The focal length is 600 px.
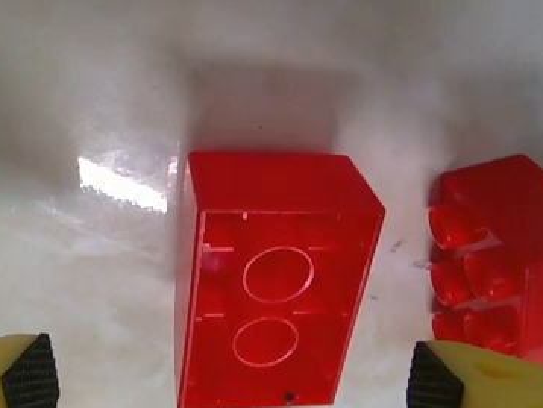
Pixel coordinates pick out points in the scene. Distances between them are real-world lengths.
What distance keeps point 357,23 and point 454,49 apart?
0.069 ft

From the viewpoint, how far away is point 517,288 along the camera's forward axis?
0.361 feet

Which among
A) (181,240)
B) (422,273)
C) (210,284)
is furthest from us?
(422,273)

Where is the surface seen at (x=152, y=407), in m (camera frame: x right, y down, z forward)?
(-0.030, 0.050, 0.150)

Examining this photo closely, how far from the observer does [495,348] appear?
12.1cm

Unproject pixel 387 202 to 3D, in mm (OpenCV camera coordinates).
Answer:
(25, -1, 131)

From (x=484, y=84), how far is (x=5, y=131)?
0.093 meters

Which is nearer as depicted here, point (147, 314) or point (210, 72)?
point (210, 72)

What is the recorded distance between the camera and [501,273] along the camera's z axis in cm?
11.3

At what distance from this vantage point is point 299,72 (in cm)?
11.0

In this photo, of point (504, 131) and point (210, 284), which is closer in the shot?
point (210, 284)

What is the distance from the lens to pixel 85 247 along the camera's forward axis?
0.396 ft

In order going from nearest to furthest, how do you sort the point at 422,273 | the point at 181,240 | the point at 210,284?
the point at 210,284, the point at 181,240, the point at 422,273

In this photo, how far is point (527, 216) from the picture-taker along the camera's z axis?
0.380ft

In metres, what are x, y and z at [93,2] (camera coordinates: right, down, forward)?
(-0.030, -0.034, 0.095)

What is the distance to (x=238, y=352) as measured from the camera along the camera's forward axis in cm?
11.4

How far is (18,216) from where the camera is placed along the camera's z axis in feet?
0.372

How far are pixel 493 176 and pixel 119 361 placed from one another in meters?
0.092

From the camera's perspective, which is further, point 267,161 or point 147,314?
point 147,314

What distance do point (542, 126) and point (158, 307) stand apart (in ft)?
0.300

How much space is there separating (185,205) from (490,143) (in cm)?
6.6

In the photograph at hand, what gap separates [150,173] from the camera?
115 mm

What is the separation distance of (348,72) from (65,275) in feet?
0.232
